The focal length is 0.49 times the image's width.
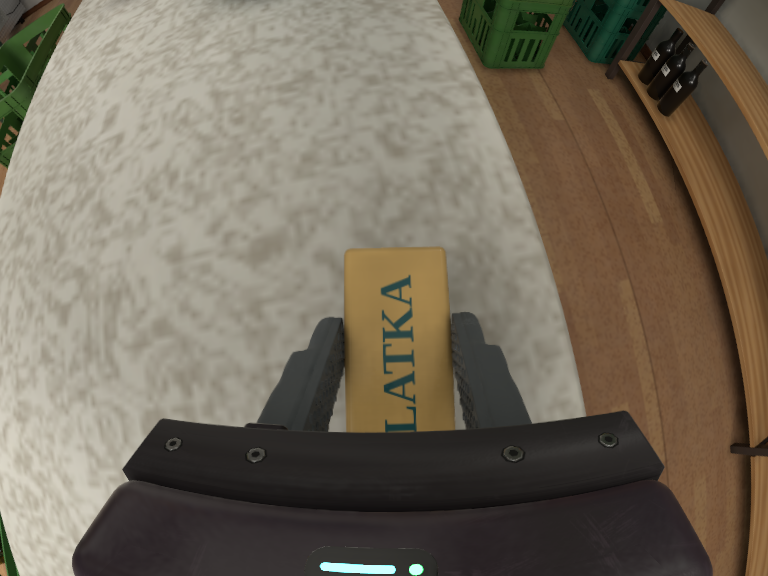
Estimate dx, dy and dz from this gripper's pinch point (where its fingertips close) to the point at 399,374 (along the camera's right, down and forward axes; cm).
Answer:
(0.0, 1.4, -1.3)

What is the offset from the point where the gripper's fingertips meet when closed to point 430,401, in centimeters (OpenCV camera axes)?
(1.3, 2.5, -1.5)

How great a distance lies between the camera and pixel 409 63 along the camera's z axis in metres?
0.282

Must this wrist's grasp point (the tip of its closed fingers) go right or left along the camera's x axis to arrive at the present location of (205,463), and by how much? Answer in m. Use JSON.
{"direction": "left", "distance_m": 0.042}

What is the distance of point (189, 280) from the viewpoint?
23.3 centimetres

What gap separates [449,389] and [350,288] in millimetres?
59

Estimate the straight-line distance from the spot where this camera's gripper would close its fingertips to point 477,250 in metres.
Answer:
0.104

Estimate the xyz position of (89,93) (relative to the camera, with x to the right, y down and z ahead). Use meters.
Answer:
(-0.320, -0.211, 0.285)

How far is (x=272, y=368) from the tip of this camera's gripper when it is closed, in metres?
0.098

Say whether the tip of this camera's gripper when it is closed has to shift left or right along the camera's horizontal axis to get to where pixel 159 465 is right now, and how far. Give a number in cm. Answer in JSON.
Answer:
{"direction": "left", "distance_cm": 5.3}

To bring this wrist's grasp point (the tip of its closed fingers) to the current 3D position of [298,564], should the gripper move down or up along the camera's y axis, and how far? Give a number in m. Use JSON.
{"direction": "down", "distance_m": 0.020}

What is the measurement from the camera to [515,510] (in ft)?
0.170

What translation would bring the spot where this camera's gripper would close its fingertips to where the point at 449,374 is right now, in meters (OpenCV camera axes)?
(0.021, 0.015, -0.012)

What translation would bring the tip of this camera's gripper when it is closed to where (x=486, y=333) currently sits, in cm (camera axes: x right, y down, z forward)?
(5.7, 0.8, 6.4)

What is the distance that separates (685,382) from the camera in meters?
0.959

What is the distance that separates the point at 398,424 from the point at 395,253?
72 millimetres

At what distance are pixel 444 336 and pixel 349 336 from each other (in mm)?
39

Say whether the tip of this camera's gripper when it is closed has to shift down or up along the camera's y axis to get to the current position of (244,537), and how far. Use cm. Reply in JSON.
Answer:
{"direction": "down", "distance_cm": 1.9}

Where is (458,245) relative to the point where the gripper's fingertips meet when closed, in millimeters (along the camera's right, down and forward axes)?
(42, -48, 78)

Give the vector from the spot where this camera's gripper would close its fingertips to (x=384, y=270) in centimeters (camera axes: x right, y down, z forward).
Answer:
(-0.6, -2.8, -0.2)
